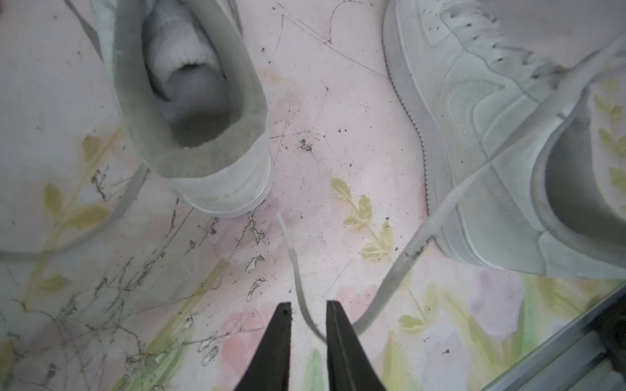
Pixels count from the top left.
how far ahead of the gripper tips is the shoe at <220, 158> along its axis
Answer: 0.9 inches.
hand lined up w/ the shoe at <220, 158> to within 1 inch? Answer yes or no.
Answer: No.
